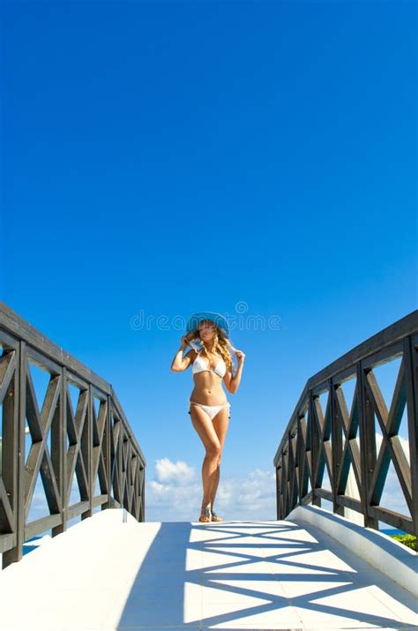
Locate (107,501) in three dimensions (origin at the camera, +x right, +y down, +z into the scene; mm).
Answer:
(-951, 1737, 6586)

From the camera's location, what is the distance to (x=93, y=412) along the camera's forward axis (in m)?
5.95

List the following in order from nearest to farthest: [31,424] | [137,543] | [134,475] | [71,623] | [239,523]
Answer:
[71,623]
[31,424]
[137,543]
[239,523]
[134,475]

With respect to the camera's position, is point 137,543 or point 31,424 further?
point 137,543

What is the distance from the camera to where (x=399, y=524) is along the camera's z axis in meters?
3.75

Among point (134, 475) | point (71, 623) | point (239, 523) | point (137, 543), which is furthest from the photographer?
point (134, 475)

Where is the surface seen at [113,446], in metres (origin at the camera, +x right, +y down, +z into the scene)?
(-0.96, 1.30, 7.04)

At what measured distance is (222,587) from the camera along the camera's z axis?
11.6ft

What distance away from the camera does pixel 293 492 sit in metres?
8.43

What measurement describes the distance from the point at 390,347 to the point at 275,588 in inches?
55.0

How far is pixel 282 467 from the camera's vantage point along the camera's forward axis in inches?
400

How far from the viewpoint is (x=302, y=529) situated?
5.61 metres

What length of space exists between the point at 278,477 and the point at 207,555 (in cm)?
703

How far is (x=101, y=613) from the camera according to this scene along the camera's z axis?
3.09 metres

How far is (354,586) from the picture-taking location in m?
3.55

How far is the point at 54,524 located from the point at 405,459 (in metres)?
2.12

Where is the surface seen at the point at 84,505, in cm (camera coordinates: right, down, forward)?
(-94, 144, 534)

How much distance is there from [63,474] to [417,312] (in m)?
2.52

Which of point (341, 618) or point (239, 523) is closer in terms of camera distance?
point (341, 618)

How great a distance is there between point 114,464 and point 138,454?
10.1 feet

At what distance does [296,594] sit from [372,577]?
527 millimetres

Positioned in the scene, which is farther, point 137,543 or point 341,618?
point 137,543

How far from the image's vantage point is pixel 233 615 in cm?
304
